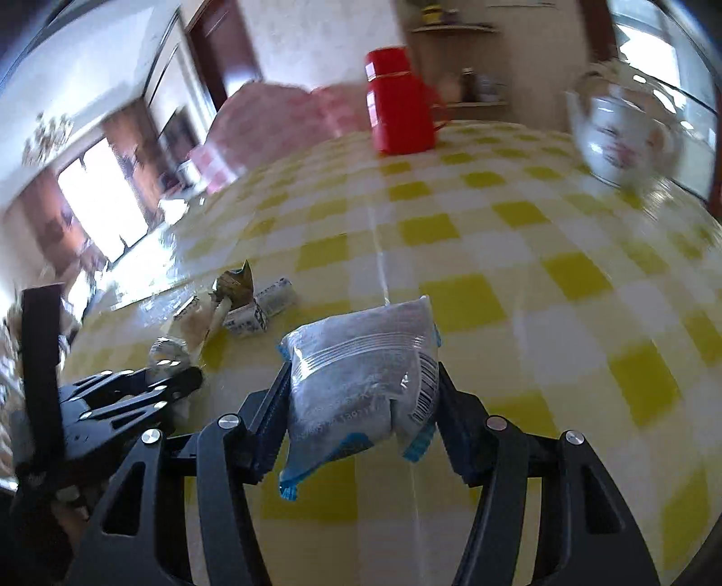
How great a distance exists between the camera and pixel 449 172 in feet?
1.262

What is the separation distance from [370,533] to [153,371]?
187 millimetres

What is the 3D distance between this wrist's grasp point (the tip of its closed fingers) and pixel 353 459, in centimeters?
5.1

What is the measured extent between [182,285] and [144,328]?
0.083 meters

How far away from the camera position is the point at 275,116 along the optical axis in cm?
97.1

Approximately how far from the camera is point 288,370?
4.24 inches

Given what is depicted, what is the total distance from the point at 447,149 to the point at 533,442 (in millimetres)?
547

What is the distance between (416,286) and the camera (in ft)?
0.724

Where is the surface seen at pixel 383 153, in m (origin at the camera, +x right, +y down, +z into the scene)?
(0.044, -0.309, 0.531)

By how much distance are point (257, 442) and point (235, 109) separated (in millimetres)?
1331

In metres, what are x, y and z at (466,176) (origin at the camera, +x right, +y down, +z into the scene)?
(0.155, -0.183, 0.363)

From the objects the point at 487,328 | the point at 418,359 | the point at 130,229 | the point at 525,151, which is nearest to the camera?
the point at 418,359

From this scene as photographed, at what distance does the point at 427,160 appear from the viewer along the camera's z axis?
44.5 centimetres

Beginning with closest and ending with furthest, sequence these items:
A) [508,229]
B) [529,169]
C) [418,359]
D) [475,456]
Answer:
[475,456] → [418,359] → [508,229] → [529,169]

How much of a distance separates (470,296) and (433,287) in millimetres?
31

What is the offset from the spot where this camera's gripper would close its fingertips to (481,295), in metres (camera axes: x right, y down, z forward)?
(0.089, -0.040, 0.068)

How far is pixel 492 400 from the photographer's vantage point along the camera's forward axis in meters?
0.139

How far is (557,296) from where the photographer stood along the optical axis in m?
0.176

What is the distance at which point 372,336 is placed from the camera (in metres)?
0.106

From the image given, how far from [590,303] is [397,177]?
0.335 metres

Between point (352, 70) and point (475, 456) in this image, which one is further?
point (352, 70)

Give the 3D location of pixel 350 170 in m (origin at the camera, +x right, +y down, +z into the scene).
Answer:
(-0.023, -0.248, 0.491)

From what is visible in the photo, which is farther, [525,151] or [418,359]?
[525,151]

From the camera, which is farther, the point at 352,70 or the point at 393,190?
the point at 352,70

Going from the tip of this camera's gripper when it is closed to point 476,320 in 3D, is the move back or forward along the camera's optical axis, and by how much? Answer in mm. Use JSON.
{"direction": "forward", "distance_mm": 53}

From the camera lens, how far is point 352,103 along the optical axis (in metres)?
1.092

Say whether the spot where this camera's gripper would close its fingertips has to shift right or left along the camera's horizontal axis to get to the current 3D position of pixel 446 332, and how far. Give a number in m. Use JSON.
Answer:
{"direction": "right", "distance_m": 0.056}
